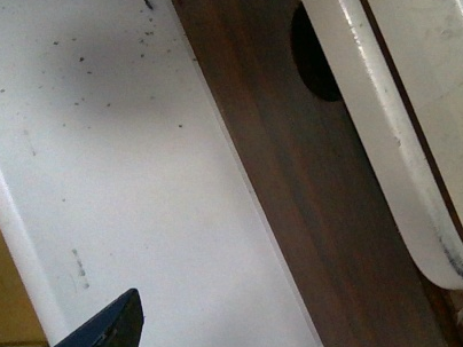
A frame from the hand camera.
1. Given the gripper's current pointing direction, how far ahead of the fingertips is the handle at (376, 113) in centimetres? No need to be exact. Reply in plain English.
The approach-axis offset between the TCP and the handle at (376, 113) is 3 cm.
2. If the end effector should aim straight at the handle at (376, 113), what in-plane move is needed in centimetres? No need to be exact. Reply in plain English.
To face the handle at (376, 113) head-on, the hand should translate 2 cm right and 3 cm up.
